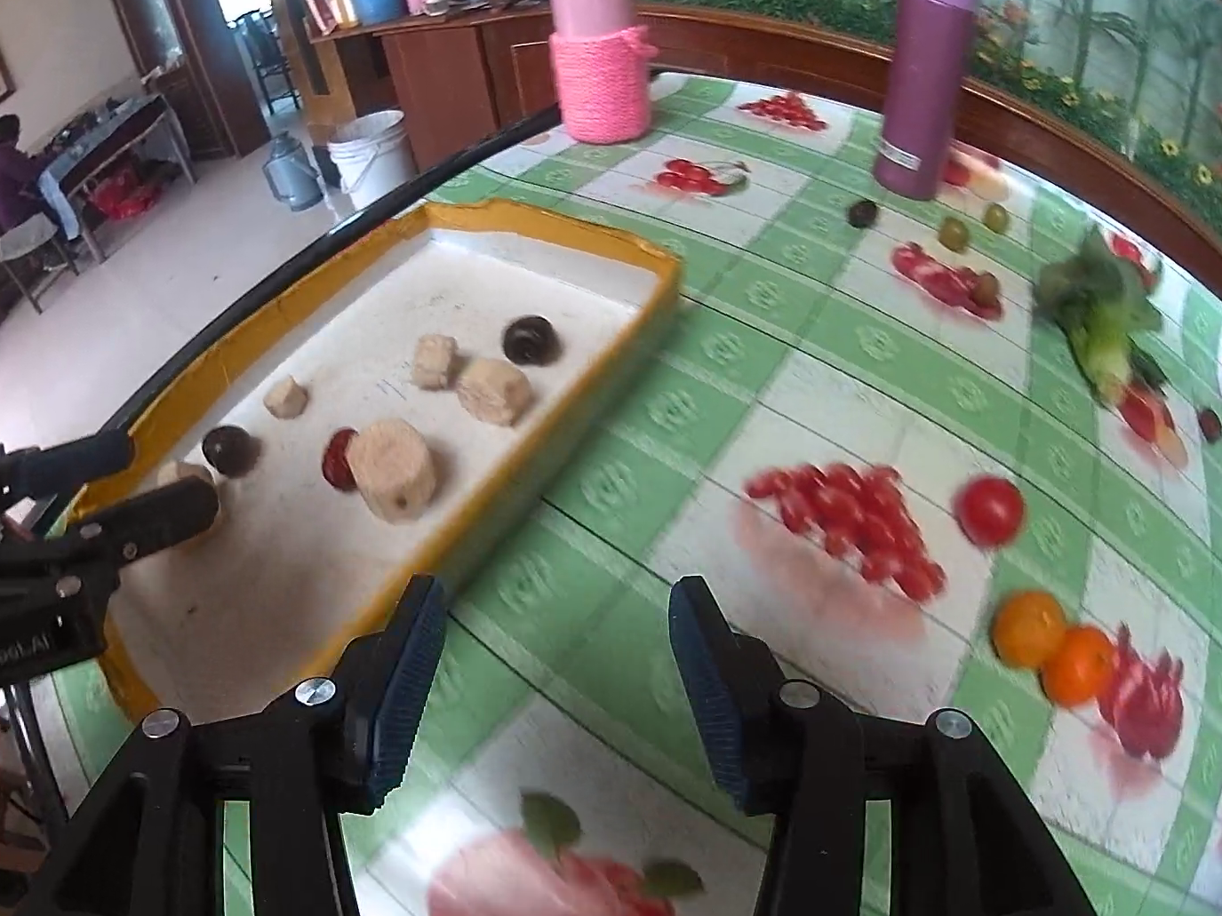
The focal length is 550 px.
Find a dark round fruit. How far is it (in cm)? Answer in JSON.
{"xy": [528, 340], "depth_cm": 25.1}
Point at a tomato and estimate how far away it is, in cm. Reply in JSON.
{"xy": [987, 505], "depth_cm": 16.5}
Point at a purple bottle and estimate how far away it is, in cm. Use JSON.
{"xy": [938, 63], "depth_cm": 24.2}
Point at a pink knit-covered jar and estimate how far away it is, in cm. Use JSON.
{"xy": [602, 51], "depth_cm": 34.0}
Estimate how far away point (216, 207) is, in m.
2.356
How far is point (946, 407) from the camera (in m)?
0.220
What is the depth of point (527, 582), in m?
0.201
